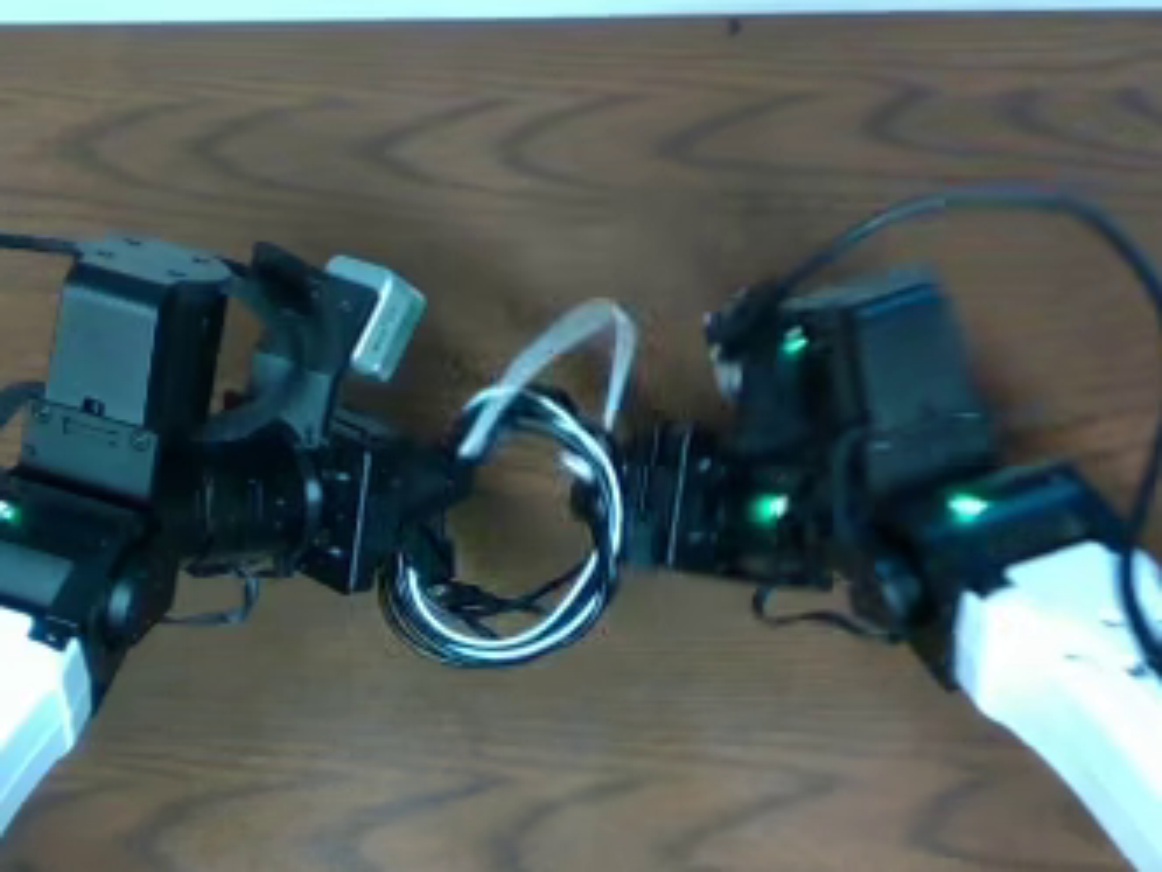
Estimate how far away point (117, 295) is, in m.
0.542
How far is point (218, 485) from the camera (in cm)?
61.4
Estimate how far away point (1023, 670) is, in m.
0.541
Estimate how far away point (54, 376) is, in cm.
55.8
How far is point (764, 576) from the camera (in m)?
0.747
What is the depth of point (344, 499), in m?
0.641
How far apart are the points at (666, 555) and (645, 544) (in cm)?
2.2
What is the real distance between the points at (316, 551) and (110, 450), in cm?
12.2
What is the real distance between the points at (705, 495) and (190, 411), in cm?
25.9
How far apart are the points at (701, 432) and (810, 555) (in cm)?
7.6
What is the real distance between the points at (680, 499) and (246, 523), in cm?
21.1
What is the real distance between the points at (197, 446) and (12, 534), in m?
0.112
